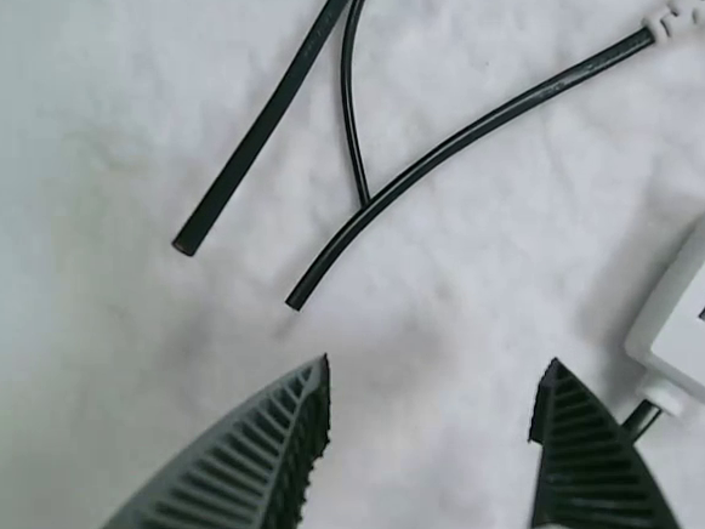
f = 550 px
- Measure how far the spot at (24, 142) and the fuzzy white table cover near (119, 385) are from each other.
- Approximately 94 millimetres
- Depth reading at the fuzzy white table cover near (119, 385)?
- Approximately 180 millimetres
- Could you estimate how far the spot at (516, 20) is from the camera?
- Approximately 164 millimetres
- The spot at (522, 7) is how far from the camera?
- Approximately 164 millimetres
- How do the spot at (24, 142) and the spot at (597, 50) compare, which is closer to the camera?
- The spot at (597, 50)
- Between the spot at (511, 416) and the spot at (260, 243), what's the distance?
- Approximately 91 millimetres
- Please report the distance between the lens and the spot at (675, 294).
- Approximately 138 millimetres
